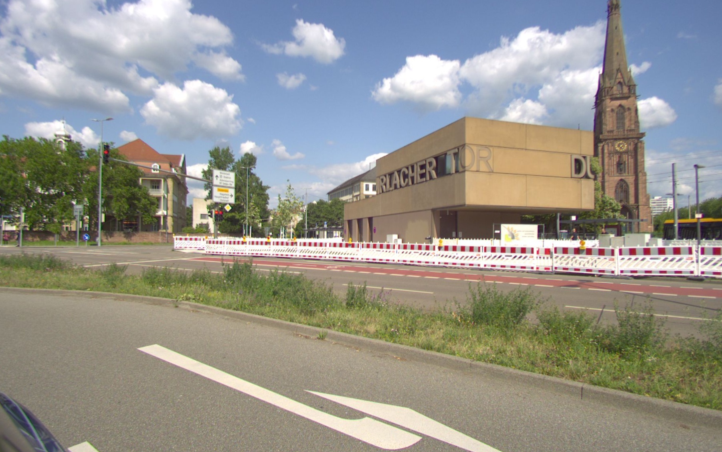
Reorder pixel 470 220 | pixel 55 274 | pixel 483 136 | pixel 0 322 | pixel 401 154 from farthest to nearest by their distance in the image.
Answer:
pixel 401 154 > pixel 470 220 > pixel 483 136 > pixel 55 274 > pixel 0 322

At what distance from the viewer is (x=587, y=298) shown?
9672 mm

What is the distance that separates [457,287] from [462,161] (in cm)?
1210

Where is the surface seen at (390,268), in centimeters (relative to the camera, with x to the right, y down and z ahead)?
(132, 185, 1788)

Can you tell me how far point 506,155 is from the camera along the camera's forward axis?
2264 cm

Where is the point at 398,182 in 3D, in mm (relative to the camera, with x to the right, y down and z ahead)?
(2805, -3136, 29871)

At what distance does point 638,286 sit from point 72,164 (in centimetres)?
8465

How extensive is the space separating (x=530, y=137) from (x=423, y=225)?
8.02 m

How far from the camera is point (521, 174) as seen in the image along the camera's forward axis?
75.4 ft

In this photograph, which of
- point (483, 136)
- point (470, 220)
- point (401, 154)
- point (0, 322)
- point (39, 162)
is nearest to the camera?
point (0, 322)

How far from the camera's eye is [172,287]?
30.6 feet

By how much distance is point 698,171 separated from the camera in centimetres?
1973

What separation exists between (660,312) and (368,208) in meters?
28.1

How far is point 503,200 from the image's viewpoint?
2250 cm

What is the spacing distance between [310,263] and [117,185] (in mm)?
68029

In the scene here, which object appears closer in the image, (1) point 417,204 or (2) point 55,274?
(2) point 55,274

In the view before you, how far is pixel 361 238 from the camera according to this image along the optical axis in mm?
37770

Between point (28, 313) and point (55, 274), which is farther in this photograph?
point (55, 274)

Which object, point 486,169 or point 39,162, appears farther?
point 39,162

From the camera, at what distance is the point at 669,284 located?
1219 cm

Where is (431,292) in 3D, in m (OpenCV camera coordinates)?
(1.86, 1.70, 10.61)

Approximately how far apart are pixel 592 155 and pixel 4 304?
27.7 metres

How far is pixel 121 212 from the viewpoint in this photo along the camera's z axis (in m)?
73.7
